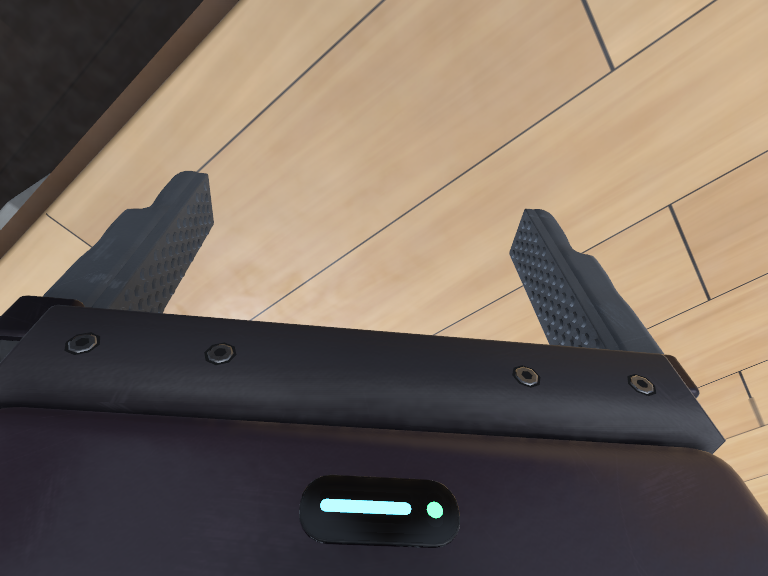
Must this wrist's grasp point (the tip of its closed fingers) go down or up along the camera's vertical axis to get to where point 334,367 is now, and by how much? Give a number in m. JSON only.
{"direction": "down", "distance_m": 0.039}

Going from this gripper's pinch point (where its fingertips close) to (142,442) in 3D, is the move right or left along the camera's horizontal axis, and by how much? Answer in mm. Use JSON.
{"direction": "left", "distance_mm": 25}

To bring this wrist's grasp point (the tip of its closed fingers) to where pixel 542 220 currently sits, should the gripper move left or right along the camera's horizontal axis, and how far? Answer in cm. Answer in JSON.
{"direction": "right", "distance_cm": 6.0}

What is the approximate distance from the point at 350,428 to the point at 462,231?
0.364 metres

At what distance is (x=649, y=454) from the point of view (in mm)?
65

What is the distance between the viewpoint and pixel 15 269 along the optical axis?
0.430m

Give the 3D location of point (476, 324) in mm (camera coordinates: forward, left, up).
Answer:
(482, -100, -40)

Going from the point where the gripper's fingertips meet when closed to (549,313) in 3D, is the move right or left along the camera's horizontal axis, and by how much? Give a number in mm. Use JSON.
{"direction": "right", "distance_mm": 56}

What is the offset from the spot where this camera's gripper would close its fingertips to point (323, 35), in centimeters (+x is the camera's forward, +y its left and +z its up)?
(15.2, 3.7, 15.2)

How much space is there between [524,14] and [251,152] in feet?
0.748

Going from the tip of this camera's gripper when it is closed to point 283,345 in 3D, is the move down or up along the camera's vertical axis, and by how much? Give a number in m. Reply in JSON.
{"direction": "down", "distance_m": 0.036}

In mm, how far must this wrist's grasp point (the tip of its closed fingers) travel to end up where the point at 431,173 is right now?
232

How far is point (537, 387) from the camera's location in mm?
73

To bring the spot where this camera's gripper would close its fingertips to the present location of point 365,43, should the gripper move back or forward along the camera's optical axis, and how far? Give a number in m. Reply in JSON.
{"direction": "forward", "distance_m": 0.156}

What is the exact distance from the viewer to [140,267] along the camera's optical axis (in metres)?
0.107

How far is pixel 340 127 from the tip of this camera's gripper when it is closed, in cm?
21.8

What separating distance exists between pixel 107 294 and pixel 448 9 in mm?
303

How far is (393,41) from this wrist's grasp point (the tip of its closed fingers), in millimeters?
216

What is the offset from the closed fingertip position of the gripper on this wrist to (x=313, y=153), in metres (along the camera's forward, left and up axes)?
(0.204, 0.052, 0.084)

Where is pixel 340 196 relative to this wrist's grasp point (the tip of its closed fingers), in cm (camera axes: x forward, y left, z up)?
(22.7, 3.3, 5.4)
